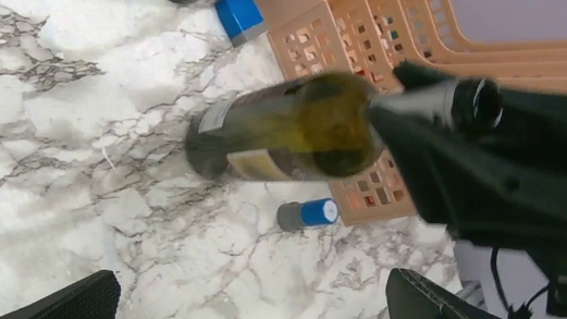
If a depth map placed the small block seen at column 236, row 8 at the distance where the wine bottle seen at column 291, row 132 really is, would the mapped distance for the small block seen at column 236, row 8 be too low or too high?
too low
Using a camera frame where z increases straight out from the lens, is the z value of the small block seen at column 236, row 8 smaller than that of the wine bottle seen at column 291, row 132?
no
